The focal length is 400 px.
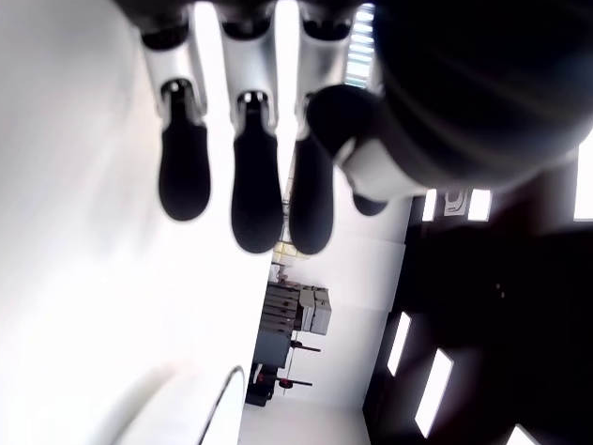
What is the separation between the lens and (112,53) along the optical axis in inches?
2.81

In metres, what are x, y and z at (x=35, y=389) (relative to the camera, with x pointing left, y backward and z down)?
(0.054, -0.060, 0.035)

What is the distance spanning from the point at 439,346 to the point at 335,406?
1438 millimetres

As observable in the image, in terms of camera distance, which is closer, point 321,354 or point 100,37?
point 100,37

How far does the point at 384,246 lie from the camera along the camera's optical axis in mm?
3574

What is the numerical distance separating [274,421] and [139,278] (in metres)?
3.65

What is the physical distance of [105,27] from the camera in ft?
0.22

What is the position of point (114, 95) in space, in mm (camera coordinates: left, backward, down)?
(41, -78, -29)

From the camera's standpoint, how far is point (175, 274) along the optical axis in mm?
147

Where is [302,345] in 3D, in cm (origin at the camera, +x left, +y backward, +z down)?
(-5.9, -363.7, 117.0)

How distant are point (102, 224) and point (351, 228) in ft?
11.62

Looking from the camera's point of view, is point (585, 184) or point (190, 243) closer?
point (190, 243)

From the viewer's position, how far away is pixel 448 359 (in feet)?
8.22

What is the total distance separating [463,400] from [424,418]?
375 mm

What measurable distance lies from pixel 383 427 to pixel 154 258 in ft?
12.31

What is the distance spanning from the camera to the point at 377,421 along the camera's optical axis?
3.37m

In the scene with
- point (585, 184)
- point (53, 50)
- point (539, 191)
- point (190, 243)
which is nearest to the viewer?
point (53, 50)

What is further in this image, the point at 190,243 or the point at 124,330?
the point at 190,243

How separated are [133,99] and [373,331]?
385.7cm

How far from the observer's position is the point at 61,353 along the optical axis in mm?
71

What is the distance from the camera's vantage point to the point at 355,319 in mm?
3677

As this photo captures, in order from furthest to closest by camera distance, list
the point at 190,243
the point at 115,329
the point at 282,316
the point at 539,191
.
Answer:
the point at 282,316 → the point at 539,191 → the point at 190,243 → the point at 115,329

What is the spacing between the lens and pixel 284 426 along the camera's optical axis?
324.7 cm
